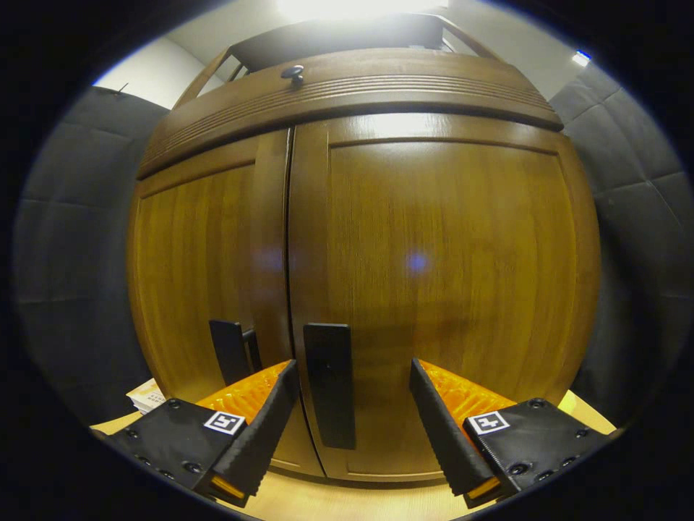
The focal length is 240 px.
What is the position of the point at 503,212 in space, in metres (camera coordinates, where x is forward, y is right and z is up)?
(0.121, 0.099, 0.036)

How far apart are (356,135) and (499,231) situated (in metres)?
0.118

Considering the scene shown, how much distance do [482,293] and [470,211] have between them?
0.190ft

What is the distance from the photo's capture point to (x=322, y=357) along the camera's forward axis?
12.6 cm

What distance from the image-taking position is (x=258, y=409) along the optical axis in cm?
8.0

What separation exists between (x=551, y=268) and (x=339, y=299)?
15.0cm

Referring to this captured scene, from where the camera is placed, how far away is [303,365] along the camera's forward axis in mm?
143

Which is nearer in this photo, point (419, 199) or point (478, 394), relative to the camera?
point (478, 394)

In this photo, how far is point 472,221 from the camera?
0.411ft

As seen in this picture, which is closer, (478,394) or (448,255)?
(478,394)

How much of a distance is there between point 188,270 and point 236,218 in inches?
2.69

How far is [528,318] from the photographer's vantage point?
4.64 inches

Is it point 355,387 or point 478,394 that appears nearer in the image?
point 478,394

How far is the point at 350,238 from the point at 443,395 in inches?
4.39

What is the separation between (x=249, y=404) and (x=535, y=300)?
0.184 m

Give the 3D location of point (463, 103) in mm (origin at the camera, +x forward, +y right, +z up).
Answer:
(121, 87, 137)

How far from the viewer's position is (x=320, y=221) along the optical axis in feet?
0.463

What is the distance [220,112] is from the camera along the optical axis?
15.2cm

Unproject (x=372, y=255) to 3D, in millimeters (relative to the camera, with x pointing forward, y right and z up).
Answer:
(136, 15, 4)

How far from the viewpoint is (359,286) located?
137mm

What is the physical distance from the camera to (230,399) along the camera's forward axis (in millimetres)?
84
